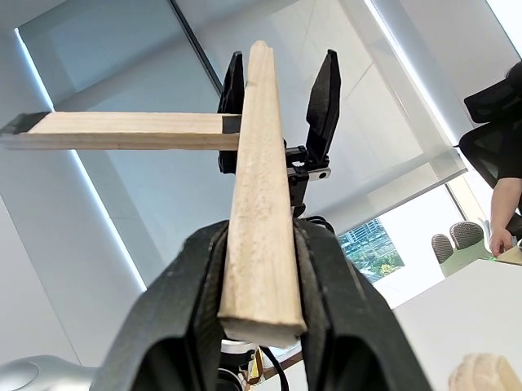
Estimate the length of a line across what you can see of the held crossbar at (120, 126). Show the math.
Real size ≈ 2.3 cm
Edge pixels: (120, 112), (120, 149)
Apparent size = 149 - 112 = 37 px
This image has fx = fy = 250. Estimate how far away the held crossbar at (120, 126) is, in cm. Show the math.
Distance from the camera = focal length · real size / apparent size = 250 · 2.3 / 37 = 15.5 cm
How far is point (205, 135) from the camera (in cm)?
14.7
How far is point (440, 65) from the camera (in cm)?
130.2
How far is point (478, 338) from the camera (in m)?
0.417
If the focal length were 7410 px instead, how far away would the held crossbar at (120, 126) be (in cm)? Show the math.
Distance from the camera = focal length · real size / apparent size = 7410 · 2.3 / 37 = 460.6 cm
